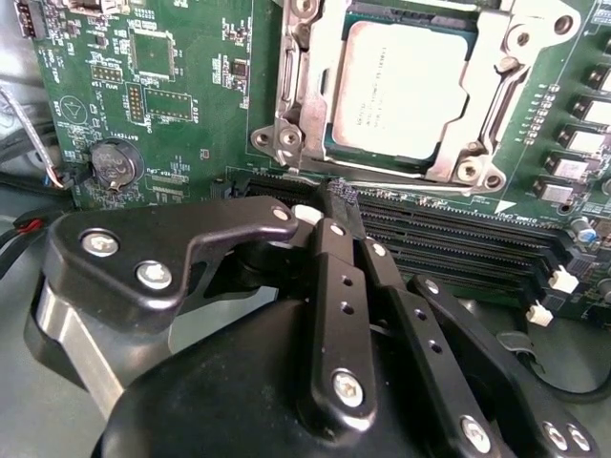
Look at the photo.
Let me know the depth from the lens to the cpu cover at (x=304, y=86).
Approx. 136 mm.

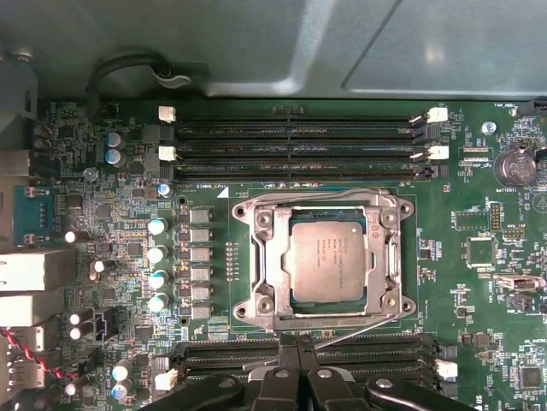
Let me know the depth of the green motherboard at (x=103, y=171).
Approx. 186 mm.

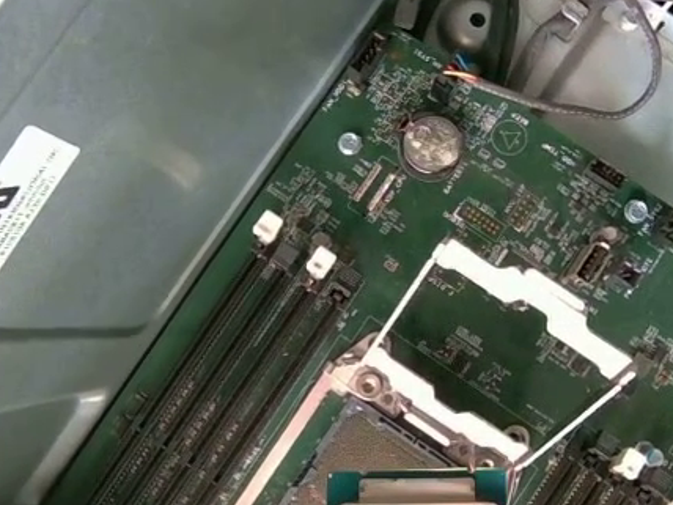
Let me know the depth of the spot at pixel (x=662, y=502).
Approx. 184 mm.

